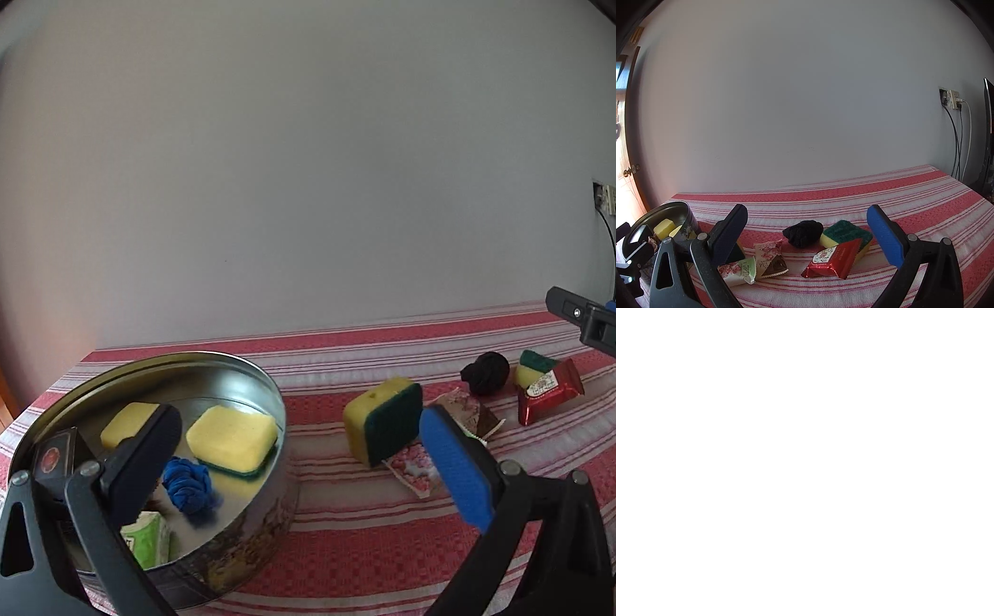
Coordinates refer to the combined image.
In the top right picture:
[INFO] camera depth of the spot at 814,237 (centimeters): 19.8
[INFO] nearer to lens (the spot at 840,165 / the striped cloth @ 911,197): striped cloth @ 911,197
[INFO] depth to the red packet @ 835,260 (centimeters): 12.9
[INFO] the black cloth ball @ 803,232 depth (from camera) (centimeters): 19.8
[INFO] depth reading for the spot at 685,124 (centimeters): 41.0
[INFO] est. distance the striped cloth @ 911,197 to the red packet @ 835,260 (centimeters): 24.3
[INFO] farther of the spot at 694,139 and the spot at 879,70: spot at 694,139
